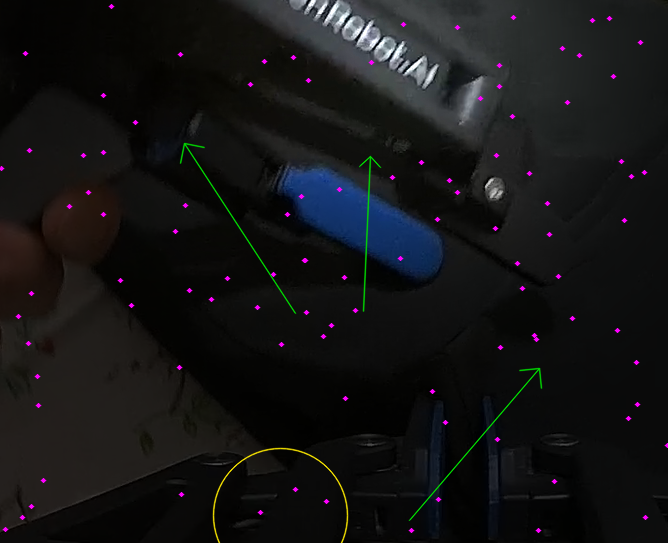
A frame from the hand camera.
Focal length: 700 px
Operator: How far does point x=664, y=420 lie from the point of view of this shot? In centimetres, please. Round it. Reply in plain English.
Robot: The depth is 14 cm.
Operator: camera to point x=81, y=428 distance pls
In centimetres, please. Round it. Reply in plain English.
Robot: It's about 17 cm away.
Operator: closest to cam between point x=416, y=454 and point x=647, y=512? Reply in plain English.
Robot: Point x=647, y=512, it seems.
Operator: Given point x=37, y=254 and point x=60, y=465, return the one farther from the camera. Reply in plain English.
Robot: I'd go with point x=60, y=465.
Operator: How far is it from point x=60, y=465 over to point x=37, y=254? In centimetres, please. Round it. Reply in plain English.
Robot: It comes to 6 cm.
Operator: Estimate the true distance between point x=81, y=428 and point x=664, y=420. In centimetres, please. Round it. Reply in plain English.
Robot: The distance is about 14 cm.
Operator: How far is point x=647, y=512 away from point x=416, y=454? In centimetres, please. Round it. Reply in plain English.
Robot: Around 4 cm.
